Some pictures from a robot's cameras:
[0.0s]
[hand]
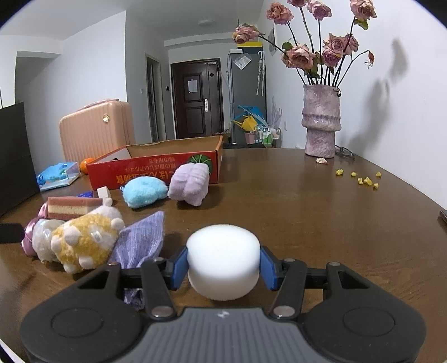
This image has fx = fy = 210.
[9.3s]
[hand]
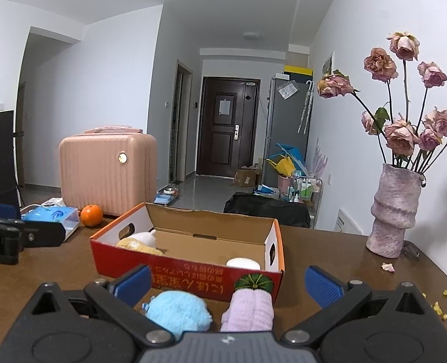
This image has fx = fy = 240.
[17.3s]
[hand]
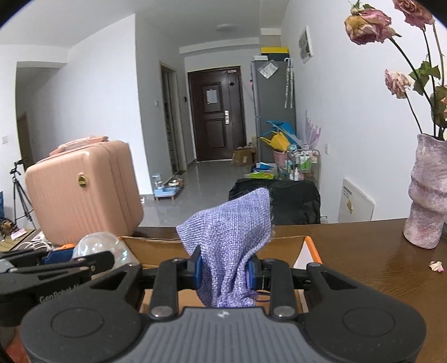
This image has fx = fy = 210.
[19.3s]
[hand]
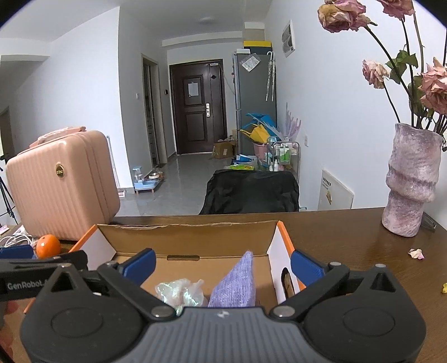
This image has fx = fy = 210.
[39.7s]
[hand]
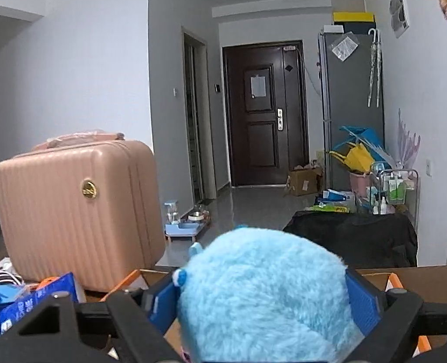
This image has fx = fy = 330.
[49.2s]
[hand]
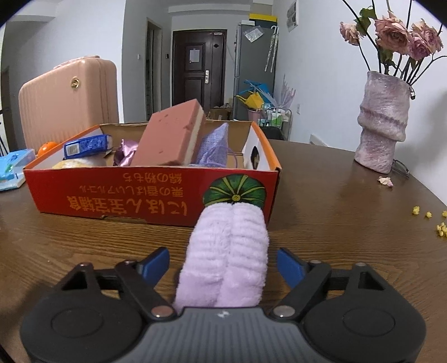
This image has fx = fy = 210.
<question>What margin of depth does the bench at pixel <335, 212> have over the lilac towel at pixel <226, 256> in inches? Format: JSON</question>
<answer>{"estimate_in": 5.0}</answer>
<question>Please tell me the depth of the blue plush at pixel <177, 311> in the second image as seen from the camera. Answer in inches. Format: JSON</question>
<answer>{"estimate_in": 10.3}</answer>
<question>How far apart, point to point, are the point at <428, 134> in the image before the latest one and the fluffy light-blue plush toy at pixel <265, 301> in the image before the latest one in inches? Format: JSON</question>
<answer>{"estimate_in": 70.1}</answer>
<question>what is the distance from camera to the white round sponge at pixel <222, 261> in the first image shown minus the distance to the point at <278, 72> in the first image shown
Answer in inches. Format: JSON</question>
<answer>{"estimate_in": -69.0}</answer>
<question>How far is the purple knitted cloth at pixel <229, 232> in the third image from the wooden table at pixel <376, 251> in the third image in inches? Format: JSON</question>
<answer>{"estimate_in": 14.9}</answer>
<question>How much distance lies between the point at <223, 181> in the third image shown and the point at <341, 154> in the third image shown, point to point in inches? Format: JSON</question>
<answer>{"estimate_in": 89.1}</answer>
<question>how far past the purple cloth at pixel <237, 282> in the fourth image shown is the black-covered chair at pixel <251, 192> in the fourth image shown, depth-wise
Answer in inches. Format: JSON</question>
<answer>{"estimate_in": 35.6}</answer>
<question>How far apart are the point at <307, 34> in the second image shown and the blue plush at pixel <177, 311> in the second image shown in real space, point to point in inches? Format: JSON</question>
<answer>{"estimate_in": 139.4}</answer>
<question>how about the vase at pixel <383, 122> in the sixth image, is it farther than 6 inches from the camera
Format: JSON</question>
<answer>{"estimate": true}</answer>
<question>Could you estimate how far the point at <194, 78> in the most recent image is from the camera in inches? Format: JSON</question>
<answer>{"estimate_in": 153.6}</answer>
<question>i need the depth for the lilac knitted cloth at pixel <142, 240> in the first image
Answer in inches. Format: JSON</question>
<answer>{"estimate_in": 7.5}</answer>
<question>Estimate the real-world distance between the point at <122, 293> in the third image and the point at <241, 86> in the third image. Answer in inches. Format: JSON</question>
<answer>{"estimate_in": 181.3}</answer>
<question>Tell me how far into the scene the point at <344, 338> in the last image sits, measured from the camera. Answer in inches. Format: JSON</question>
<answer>{"estimate_in": 1.6}</answer>
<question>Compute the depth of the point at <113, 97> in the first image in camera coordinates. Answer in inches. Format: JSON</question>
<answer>{"estimate_in": 94.2}</answer>
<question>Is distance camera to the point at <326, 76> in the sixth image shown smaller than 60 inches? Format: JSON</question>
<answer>{"estimate": true}</answer>
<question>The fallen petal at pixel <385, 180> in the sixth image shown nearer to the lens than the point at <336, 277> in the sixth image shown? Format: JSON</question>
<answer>{"estimate": false}</answer>
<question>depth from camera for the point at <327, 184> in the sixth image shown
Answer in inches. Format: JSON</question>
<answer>{"estimate_in": 12.5}</answer>
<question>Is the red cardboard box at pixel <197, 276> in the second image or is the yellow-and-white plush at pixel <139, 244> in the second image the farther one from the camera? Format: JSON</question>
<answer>{"estimate": "yellow-and-white plush"}</answer>
